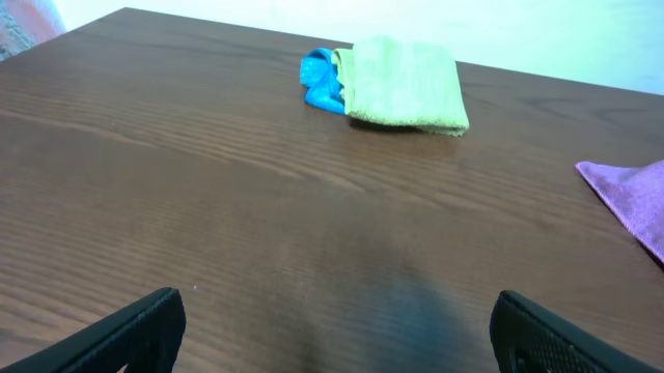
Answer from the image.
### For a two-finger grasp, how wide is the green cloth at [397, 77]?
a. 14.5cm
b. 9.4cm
a. 14.5cm

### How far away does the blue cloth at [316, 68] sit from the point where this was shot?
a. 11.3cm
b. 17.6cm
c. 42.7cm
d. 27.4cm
c. 42.7cm

